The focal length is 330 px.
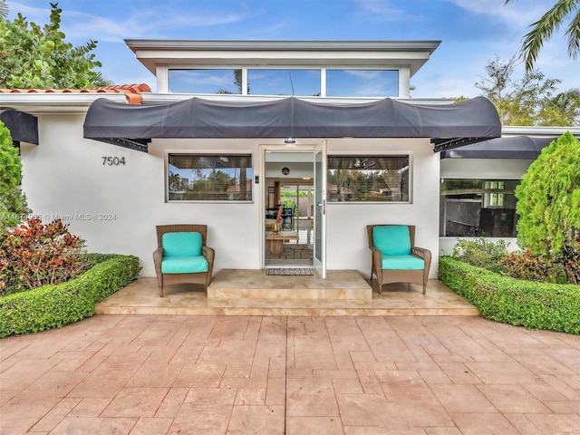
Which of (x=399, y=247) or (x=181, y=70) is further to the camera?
(x=181, y=70)

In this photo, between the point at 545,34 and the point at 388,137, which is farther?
the point at 545,34

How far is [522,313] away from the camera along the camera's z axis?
14.3ft

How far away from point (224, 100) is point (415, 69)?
18.5 ft

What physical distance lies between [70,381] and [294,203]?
18.3 m

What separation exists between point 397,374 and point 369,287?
208 cm

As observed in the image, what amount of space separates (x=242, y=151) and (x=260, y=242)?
177 centimetres

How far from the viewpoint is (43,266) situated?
4.66 metres

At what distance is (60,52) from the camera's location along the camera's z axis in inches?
490

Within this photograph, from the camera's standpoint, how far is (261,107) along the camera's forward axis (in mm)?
4449

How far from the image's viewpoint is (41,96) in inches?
208

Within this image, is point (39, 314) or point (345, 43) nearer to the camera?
point (39, 314)

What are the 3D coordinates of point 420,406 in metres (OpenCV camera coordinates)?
(1.07, 1.55, 2.72)

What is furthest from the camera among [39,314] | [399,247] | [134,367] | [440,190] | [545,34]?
[545,34]

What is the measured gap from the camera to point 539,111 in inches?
713

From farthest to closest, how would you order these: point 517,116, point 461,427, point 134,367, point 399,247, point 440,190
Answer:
point 517,116 → point 440,190 → point 399,247 → point 134,367 → point 461,427

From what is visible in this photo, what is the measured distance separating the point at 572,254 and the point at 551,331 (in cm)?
132

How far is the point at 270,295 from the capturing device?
5.14m

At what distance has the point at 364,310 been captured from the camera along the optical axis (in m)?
4.75

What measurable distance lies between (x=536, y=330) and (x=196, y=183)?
5.83 metres

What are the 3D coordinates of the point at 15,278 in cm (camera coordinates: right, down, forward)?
(-390, 87, 473)

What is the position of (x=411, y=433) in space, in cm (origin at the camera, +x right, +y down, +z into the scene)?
(88, 156, 241)

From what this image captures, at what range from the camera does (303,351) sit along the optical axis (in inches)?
145
